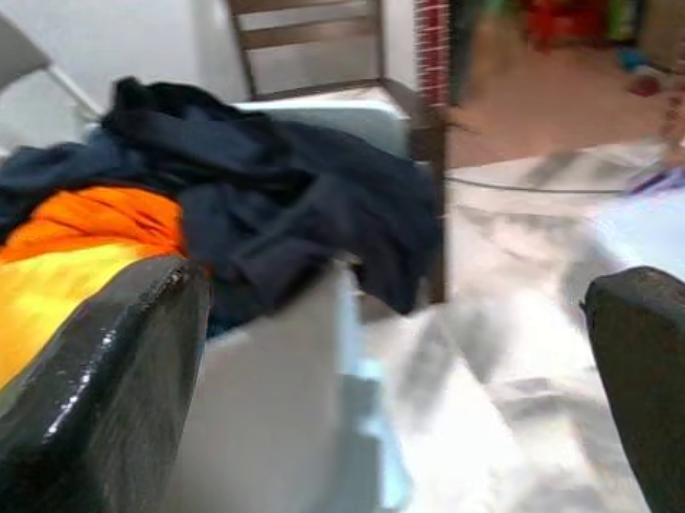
the spot at (616, 376) depth from viewpoint: 9.0 cm
the spot at (133, 219) depth from viewpoint: 48.8 cm
the spot at (558, 366) depth from viewpoint: 115.8 cm
the spot at (460, 448) depth from viewpoint: 101.5 cm
the spot at (98, 335) depth from viewpoint: 6.9 cm
the spot at (217, 280) depth from viewpoint: 43.9 cm
the spot at (204, 196) camera distance: 51.1 cm
Euclidean distance the spot at (558, 366) to the spot at (616, 376): 115.5 cm
